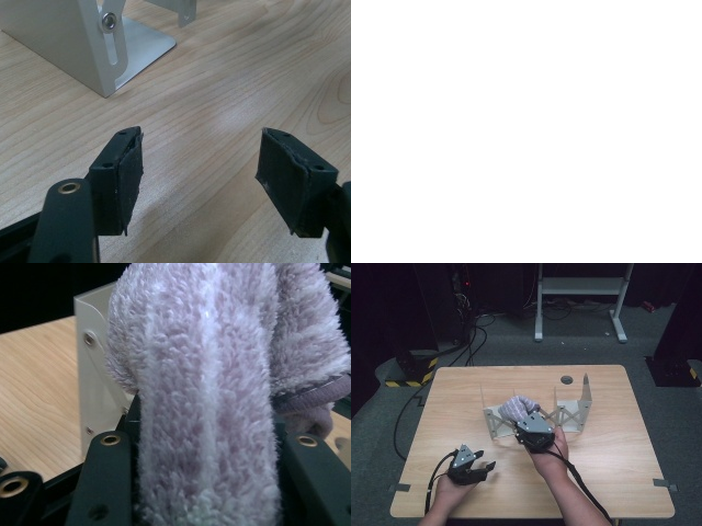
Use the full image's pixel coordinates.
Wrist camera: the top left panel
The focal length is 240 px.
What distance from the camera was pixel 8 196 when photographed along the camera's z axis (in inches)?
4.76

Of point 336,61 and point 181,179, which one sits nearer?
point 181,179

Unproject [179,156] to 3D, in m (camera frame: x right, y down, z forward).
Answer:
(0.002, 0.014, 0.139)

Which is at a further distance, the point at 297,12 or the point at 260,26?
the point at 297,12

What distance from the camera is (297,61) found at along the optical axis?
0.20m

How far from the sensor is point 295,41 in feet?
0.71

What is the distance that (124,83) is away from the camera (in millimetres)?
175

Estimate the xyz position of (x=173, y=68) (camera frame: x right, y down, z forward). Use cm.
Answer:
(-0.1, -4.9, 18.7)

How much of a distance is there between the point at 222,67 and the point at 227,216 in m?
0.12

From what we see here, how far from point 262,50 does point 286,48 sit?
0.88 inches

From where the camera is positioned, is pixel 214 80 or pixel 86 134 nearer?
pixel 86 134

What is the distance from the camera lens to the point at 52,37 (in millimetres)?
164

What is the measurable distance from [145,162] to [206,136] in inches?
1.63

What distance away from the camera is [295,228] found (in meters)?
0.07

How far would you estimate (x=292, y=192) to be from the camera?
7.5 centimetres

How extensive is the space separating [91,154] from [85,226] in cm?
9.0

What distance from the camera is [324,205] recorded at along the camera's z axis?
0.229 ft
